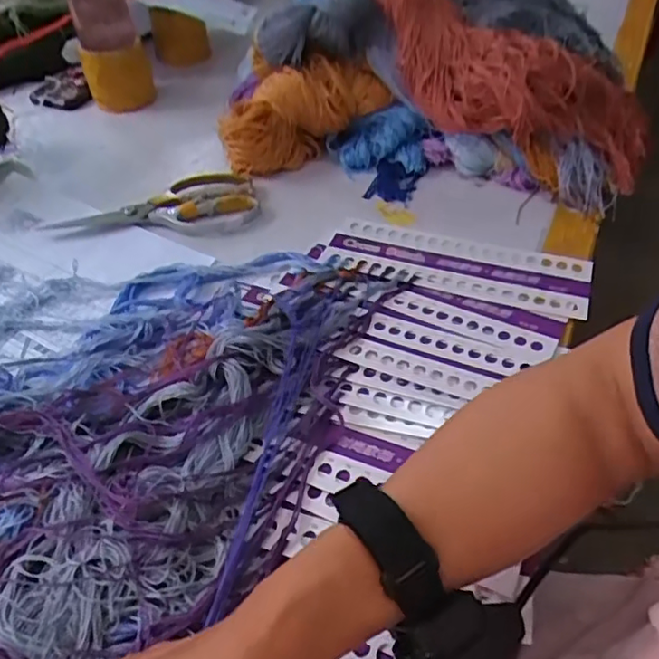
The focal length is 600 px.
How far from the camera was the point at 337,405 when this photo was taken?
0.445m

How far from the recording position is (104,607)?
334 mm

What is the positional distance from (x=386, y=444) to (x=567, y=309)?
21.2 cm

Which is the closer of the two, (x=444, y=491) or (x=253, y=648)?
(x=253, y=648)

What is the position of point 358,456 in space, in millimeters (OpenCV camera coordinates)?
(20, 89, 418)

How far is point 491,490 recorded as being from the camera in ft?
1.019

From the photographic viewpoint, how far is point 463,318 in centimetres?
51.5

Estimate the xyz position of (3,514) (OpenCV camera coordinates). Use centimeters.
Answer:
(-20.5, 11.6, 37.6)

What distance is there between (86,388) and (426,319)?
28.1 cm

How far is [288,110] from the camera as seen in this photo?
686 millimetres

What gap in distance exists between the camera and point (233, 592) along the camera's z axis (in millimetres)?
352

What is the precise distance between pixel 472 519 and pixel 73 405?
0.981 ft

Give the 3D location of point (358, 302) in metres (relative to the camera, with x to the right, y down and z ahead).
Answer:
(0.025, -0.024, 0.533)

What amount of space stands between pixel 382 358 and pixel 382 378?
2.1 centimetres

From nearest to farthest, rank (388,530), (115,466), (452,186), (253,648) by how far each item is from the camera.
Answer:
(253,648) < (388,530) < (115,466) < (452,186)

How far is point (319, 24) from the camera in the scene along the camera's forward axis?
2.188 ft

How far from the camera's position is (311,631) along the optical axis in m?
0.256

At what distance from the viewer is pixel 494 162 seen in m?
0.677

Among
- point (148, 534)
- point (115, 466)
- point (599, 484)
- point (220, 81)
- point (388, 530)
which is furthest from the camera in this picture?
point (220, 81)

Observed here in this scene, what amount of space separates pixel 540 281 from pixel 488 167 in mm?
194

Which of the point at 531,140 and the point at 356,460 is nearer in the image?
the point at 356,460

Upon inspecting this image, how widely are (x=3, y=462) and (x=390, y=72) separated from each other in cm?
58.3

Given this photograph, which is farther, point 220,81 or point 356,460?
point 220,81
